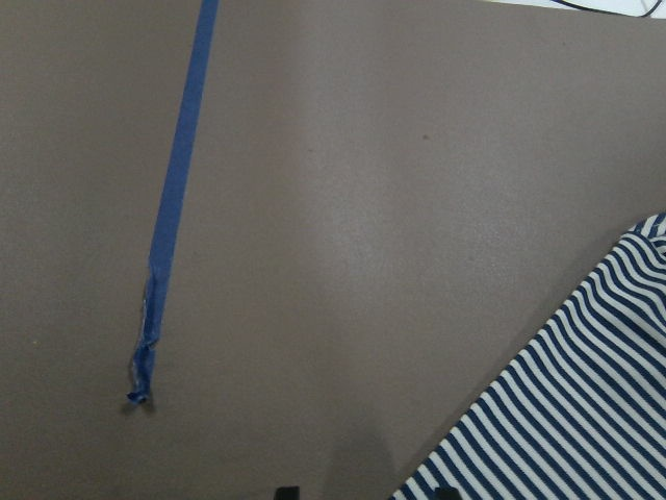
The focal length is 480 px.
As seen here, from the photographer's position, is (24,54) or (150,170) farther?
(24,54)

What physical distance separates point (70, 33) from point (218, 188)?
13.3 centimetres

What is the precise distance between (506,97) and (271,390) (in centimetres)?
20.5

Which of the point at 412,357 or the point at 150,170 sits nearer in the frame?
the point at 412,357

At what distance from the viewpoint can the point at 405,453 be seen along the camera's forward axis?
0.181 m

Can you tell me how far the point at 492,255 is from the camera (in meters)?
0.224

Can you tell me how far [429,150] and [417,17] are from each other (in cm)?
10.4

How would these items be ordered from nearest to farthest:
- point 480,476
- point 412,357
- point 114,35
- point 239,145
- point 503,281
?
point 480,476
point 412,357
point 503,281
point 239,145
point 114,35

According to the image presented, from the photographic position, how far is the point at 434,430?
18.6cm

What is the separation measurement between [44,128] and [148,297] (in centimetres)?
10.7

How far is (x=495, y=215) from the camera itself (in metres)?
0.235

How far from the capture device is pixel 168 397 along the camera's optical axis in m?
0.182

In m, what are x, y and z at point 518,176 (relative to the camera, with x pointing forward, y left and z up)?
(0.247, -0.095, 0.039)

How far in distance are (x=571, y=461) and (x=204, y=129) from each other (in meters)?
0.217

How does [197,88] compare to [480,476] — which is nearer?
[480,476]

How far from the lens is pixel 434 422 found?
0.615 ft

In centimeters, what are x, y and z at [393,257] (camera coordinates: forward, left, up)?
(21.8, -2.7, -0.2)

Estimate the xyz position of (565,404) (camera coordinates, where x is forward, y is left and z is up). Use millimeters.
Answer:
(193, -93, -61)

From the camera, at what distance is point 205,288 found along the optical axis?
203mm

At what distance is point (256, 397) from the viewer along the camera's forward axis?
0.185 m

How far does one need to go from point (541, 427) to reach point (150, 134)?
8.58 inches

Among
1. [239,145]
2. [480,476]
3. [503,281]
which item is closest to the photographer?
[480,476]

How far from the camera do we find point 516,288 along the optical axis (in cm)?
21.8
